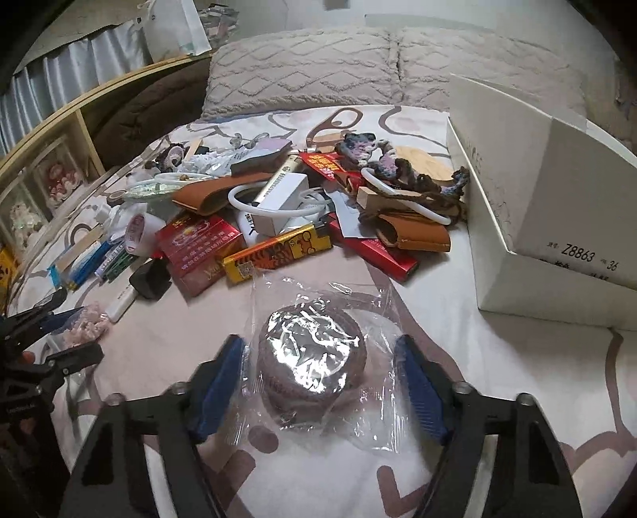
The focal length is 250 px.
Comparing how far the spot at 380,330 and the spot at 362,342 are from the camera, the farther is the spot at 380,330.
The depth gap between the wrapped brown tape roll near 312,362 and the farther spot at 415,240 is 48mm.
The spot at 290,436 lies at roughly 91mm from the camera.
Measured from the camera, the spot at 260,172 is 234mm away.
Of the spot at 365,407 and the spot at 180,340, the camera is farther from the spot at 180,340.
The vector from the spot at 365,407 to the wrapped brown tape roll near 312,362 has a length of 34mm.
